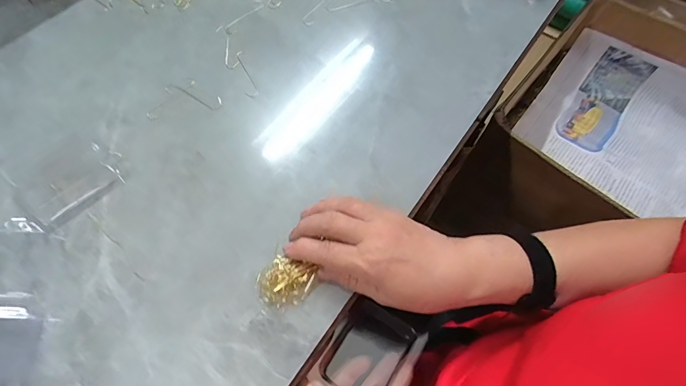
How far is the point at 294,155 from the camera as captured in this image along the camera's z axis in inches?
14.61

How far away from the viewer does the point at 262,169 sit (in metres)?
0.364

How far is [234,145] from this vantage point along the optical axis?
14.70 inches

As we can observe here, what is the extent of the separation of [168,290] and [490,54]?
16.59 inches

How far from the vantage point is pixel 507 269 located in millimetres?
290

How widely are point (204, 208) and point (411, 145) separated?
212mm

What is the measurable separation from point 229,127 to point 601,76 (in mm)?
684

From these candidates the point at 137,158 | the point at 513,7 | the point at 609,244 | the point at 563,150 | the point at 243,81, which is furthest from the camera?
the point at 563,150

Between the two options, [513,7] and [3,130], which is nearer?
[3,130]

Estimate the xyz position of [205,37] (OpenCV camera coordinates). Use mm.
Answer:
(-157, -177, 429)

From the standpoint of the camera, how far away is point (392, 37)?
43.5 centimetres

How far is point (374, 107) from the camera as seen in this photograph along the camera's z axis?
402mm

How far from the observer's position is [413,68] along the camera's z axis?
420 millimetres

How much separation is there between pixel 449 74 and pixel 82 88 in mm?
398

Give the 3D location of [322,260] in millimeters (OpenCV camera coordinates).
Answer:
(-16, 53, 294)

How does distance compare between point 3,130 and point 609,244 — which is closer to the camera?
point 609,244

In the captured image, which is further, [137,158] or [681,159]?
[681,159]

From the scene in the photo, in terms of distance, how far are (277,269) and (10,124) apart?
1.028ft

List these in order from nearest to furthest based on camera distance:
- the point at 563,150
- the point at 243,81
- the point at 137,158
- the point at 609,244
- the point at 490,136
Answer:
the point at 609,244 → the point at 137,158 → the point at 243,81 → the point at 490,136 → the point at 563,150

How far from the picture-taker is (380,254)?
0.283 m

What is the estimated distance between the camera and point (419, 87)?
415 mm

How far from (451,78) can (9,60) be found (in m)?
0.490

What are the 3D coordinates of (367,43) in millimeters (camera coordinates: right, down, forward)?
(28, -171, 430)
